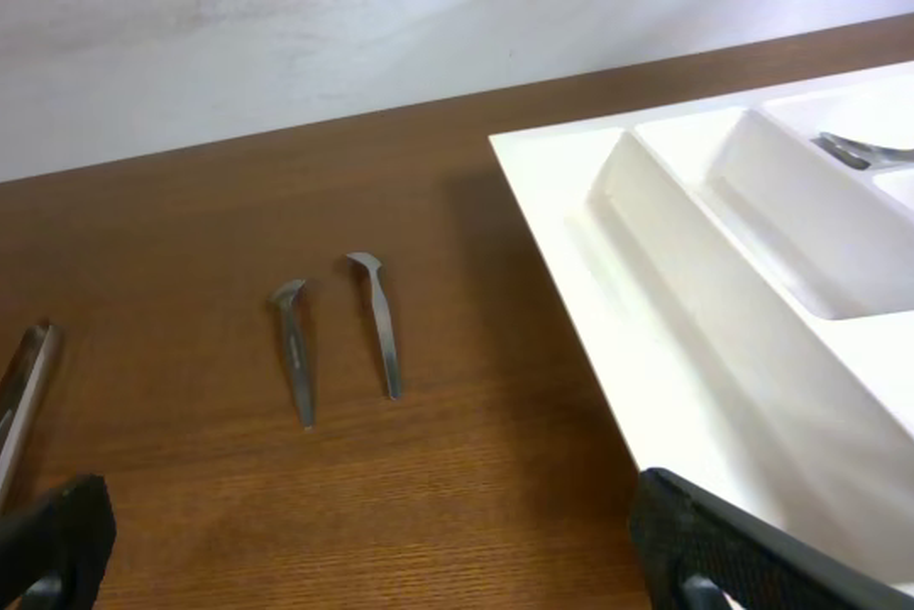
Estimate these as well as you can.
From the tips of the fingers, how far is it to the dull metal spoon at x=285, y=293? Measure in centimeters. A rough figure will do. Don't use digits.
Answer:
twenty-nine centimetres
